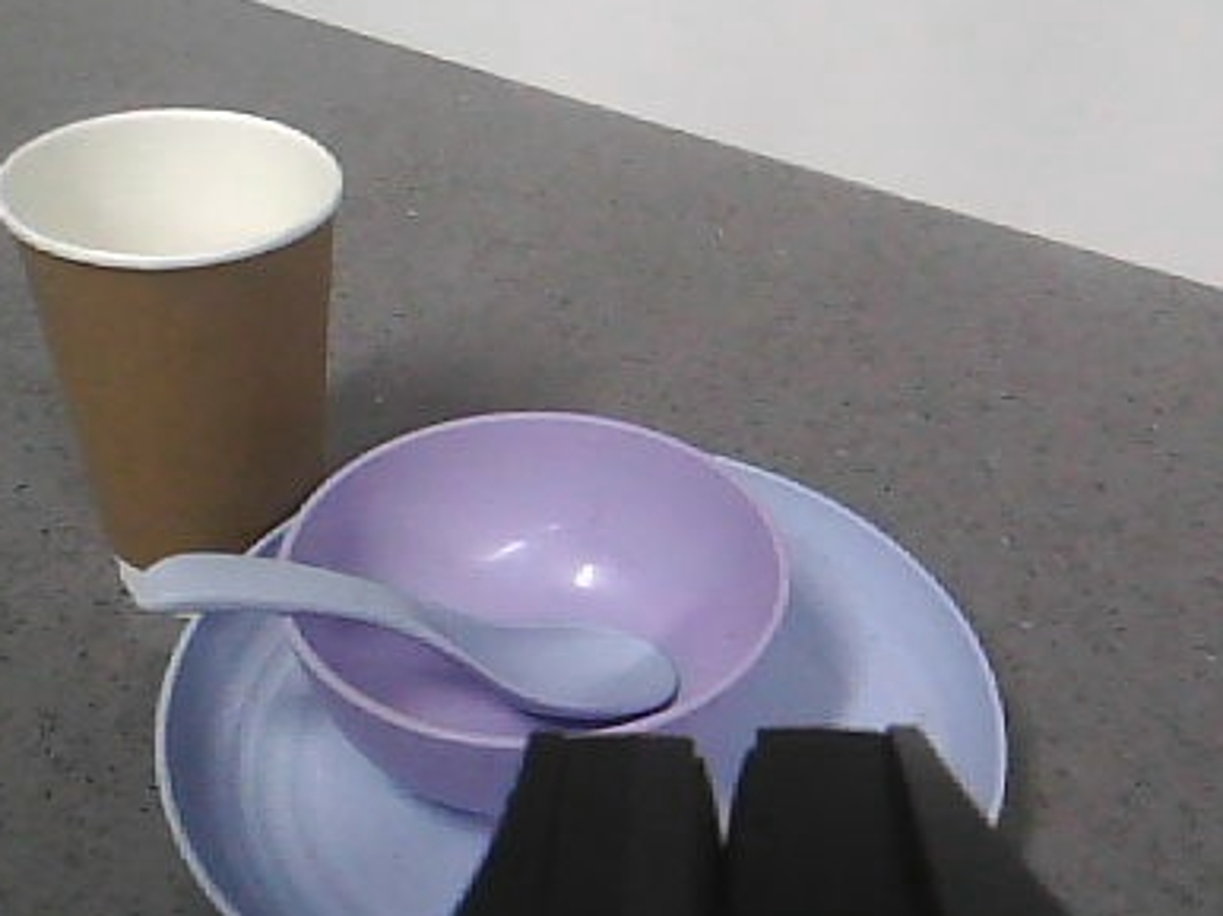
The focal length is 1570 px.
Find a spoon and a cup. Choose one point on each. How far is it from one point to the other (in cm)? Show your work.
Spoon: at (556, 670), depth: about 44.5 cm
Cup: at (169, 226), depth: about 46.7 cm
Offset in the image plane: about 17.3 cm
Depth offset = 46.7 - 44.5 = 2.2 cm
Straight-line distance = sqrt(offset in the image plane^2 + depth offset^2) = sqrt(17.3^2 + 2.2^2) = 17.4 cm
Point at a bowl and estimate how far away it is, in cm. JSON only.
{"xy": [537, 511], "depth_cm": 47.3}
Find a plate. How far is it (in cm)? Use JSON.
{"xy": [324, 860], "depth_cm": 39.2}
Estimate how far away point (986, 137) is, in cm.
72.4
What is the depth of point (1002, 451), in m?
0.584
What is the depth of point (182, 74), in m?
0.791
